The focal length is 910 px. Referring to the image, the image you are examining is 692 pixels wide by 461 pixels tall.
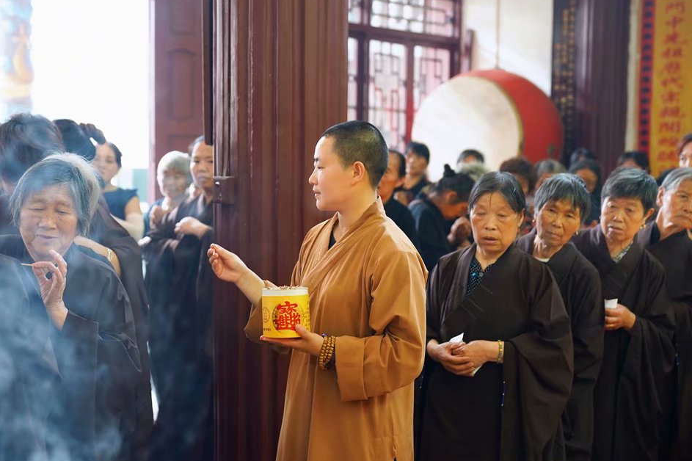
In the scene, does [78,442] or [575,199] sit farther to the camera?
[575,199]

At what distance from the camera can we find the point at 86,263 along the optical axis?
2393mm

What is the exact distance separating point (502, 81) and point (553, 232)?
197 inches

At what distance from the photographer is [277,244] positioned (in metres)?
3.01

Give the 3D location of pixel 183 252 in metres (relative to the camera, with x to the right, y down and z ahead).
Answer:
(-0.78, 0.11, 4.30)

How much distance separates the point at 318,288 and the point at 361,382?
30 centimetres

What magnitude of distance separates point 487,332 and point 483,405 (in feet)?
0.80

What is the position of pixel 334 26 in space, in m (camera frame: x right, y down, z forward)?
(-0.04, -0.69, 3.07)

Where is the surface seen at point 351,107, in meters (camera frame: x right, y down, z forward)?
(0.05, -1.11, 8.20)

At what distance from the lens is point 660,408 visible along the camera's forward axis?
3.63 meters

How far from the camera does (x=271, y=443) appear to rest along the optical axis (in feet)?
10.1

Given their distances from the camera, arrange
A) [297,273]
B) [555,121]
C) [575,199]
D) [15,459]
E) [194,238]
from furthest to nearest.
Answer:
[555,121]
[194,238]
[575,199]
[297,273]
[15,459]

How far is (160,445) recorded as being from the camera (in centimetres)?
428

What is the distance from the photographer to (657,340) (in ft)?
11.6

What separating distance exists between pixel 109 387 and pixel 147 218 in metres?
3.16

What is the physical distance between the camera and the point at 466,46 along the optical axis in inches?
356

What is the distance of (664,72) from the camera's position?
783 centimetres

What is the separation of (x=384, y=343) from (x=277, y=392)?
84 cm

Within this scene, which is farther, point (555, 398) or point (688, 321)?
point (688, 321)

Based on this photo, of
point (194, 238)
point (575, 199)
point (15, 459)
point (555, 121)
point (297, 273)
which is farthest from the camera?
point (555, 121)

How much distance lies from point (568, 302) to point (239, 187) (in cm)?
122

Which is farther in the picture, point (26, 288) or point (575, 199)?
point (575, 199)

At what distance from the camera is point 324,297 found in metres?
2.43
